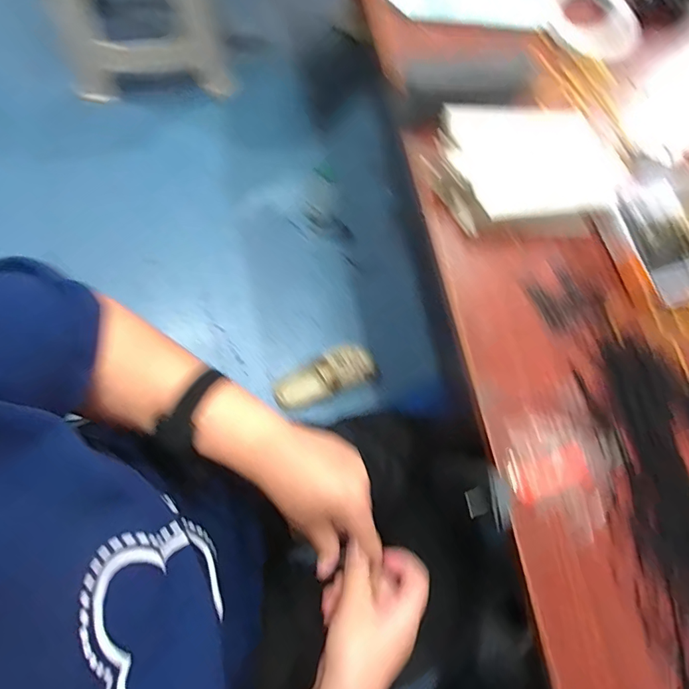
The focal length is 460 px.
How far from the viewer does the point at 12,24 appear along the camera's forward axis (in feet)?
3.669

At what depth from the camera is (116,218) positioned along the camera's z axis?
1.340m

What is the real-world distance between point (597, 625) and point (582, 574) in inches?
1.45

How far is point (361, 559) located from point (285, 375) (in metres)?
0.750

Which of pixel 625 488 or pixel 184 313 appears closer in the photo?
pixel 625 488

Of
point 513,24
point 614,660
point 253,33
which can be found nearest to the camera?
point 614,660

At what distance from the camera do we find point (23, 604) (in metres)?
0.204

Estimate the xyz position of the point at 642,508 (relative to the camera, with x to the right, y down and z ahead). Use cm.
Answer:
(24.4, 13.5, 37.4)

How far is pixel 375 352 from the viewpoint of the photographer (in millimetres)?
1351

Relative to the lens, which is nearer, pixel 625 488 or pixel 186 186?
pixel 625 488

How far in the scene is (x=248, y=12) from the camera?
3.781ft

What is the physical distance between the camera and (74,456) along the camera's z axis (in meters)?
0.217

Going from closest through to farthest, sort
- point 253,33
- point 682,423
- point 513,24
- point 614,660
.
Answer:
1. point 614,660
2. point 682,423
3. point 513,24
4. point 253,33

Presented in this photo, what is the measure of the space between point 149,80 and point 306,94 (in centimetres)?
41.5

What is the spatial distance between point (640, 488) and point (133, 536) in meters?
0.382

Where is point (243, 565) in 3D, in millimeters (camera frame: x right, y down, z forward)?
(-100, 219, 452)

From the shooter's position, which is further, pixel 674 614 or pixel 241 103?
pixel 241 103

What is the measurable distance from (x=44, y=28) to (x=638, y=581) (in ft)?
5.116

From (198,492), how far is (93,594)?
0.233 meters

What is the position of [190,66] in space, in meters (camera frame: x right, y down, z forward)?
(-0.407, -0.735, 1.202)

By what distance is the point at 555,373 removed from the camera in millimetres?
396

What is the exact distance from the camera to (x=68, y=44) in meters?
1.144

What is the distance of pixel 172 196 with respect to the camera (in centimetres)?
130.0
